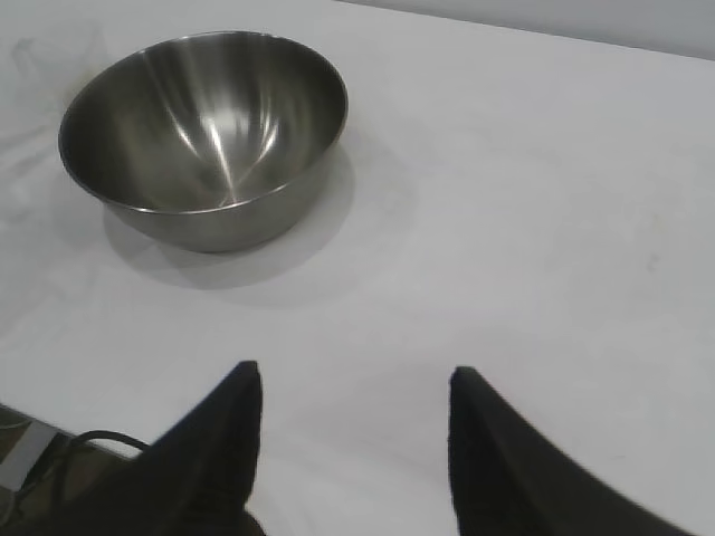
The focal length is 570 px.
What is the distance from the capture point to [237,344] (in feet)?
0.963

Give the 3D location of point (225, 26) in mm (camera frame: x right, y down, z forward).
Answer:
(-117, -197, 496)

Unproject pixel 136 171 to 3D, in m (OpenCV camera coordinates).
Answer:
(-0.138, -0.052, 0.354)

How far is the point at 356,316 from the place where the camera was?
0.994 ft

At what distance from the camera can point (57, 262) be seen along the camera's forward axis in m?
0.330

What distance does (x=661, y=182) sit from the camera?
14.32 inches

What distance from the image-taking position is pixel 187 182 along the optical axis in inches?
14.38

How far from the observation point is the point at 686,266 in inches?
12.66

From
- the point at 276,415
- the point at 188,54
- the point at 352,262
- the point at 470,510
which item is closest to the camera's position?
the point at 470,510

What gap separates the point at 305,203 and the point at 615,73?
0.918ft

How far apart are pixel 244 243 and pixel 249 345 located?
0.056 meters

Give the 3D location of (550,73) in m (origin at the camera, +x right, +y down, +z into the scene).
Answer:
(0.145, -0.140, 0.442)

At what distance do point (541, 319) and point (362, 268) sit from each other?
100 mm

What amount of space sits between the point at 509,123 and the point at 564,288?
5.65 inches

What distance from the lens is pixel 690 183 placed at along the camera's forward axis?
0.363 meters

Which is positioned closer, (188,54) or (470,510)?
(470,510)

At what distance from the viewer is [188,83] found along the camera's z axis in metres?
0.376

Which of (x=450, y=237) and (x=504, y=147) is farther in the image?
(x=504, y=147)

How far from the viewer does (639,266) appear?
32.2cm

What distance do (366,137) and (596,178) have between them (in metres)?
0.152

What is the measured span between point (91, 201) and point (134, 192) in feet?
0.120

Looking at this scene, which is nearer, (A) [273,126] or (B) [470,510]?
(B) [470,510]

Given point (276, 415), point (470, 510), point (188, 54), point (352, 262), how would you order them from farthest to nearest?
point (188, 54) → point (352, 262) → point (276, 415) → point (470, 510)
